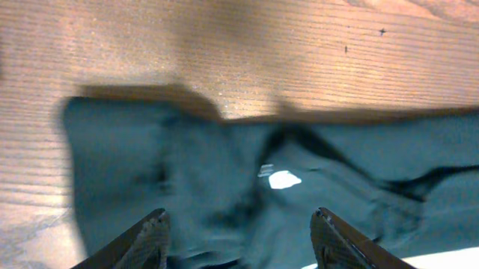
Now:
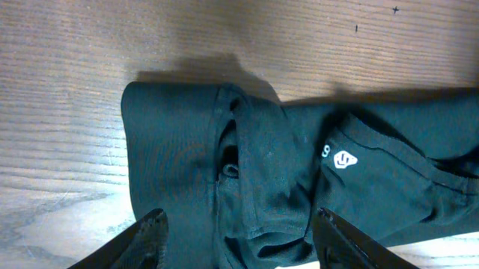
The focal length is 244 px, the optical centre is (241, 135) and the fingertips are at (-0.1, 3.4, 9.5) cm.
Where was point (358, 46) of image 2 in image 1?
[349, 66]
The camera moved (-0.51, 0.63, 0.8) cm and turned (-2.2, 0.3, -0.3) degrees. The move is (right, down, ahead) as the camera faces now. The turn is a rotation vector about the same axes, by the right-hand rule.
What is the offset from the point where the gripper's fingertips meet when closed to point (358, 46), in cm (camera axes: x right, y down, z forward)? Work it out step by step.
Same point in image 1: (349, 66)
Lens distortion: small
Corrected for the turn = (349, 66) rotated by (2.2, -0.3, 0.3) degrees = (349, 57)
Parallax in y = 57 − 46 = 11 px
Pixels from centre = 57 − 135 = -78 px
Depth = (focal length × move down − pixels from centre × move ahead) ÷ parallax = (244 × 0.63 − (-78) × 0.8) ÷ 11 = (153.72 − (-62.4)) ÷ 11 = 216.12 ÷ 11 = 19.6 cm
Right of the camera = (x − centre x) × depth ÷ focal length = (358 − 241) × 19.6 ÷ 244 = 9.4 cm
Down from the camera = (y − centre y) × depth ÷ focal length = (46 − 135) × 19.6 ÷ 244 = -7.1 cm
Offset = (right, down, depth) − fingertips = (9.4, -7.1, 19.6) − (-0.1, 3.4, 9.5) = (9.5, -10.5, 10.1) cm
Would the fingertips close on that exact spot? no
